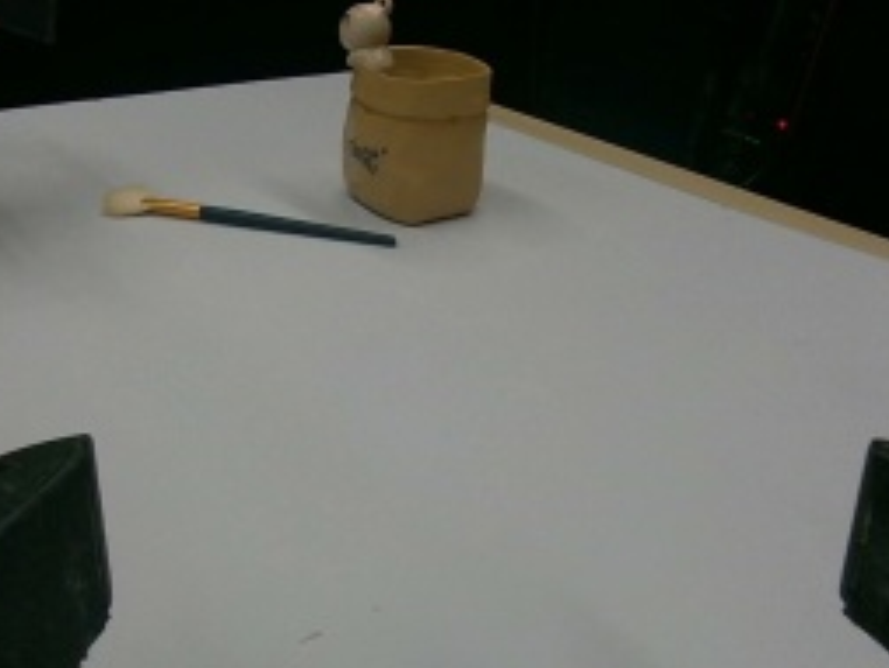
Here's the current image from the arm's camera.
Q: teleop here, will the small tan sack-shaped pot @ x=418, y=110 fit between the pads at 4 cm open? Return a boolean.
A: False
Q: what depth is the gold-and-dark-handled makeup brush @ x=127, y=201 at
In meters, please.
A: Approximately 0.413 m.
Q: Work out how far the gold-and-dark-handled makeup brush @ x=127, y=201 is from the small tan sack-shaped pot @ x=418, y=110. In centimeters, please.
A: Approximately 16.5 cm.
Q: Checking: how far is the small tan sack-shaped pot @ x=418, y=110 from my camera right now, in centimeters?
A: Approximately 38.0 cm.
